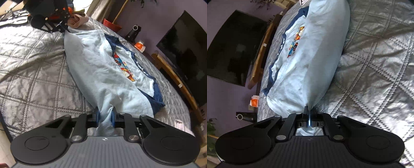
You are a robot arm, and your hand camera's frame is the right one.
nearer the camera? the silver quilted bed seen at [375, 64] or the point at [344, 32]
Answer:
silver quilted bed seen at [375, 64]
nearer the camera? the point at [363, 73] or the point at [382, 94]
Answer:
point at [382, 94]
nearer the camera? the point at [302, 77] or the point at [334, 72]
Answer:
point at [334, 72]
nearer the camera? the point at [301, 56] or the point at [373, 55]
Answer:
point at [373, 55]
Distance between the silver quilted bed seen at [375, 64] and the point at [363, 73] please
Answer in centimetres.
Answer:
1.9
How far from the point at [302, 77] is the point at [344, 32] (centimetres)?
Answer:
11.4
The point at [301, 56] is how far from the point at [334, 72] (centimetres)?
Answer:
8.9
